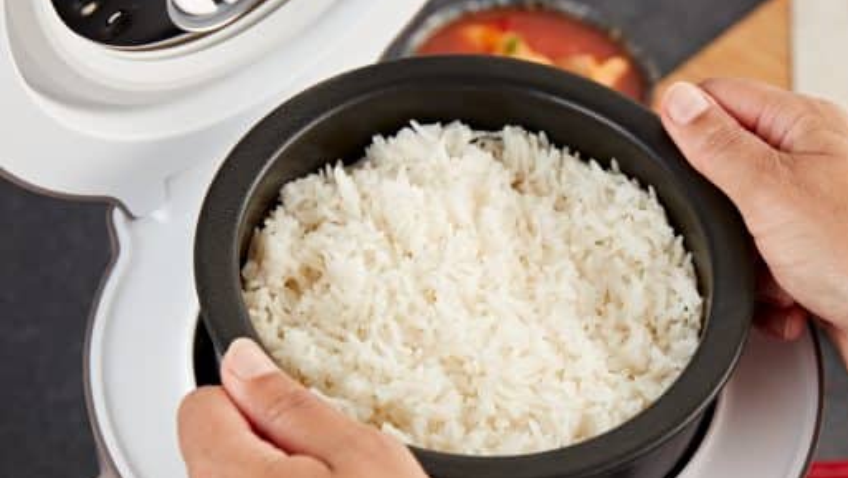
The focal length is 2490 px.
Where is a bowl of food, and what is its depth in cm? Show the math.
Position in the image: (488, 280)
Endpoints: (230, 156), (716, 394)
Apparent span = √((716 - 230)² + (394 - 156)²) = 541 px
True span ≈ 19.1 cm
Distance = focal length × true span / apparent span = 2490 × 19.1 / 541 = 87.9 cm
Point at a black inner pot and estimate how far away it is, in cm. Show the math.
Position in the image: (577, 126)
Endpoints: (304, 91), (696, 434)
Apparent span = √((696 - 304)² + (434 - 91)²) = 521 px
True span ≈ 18.2 cm
Distance = focal length × true span / apparent span = 2490 × 18.2 / 521 = 87.0 cm
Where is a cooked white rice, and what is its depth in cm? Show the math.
Position in the image: (475, 291)
Endpoints: (247, 265), (700, 315)
Apparent span = √((700 - 247)² + (315 - 265)²) = 456 px
True span ≈ 16.1 cm
Distance = focal length × true span / apparent span = 2490 × 16.1 / 456 = 87.9 cm
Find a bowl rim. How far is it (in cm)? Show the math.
Position in the image: (556, 95)
Endpoints: (233, 149), (739, 353)
Apparent span = √((739 - 233)² + (353 - 149)²) = 546 px
True span ≈ 18.7 cm
Distance = focal length × true span / apparent span = 2490 × 18.7 / 546 = 85.3 cm
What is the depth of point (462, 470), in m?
0.80
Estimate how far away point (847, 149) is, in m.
0.91
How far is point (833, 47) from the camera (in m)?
1.24
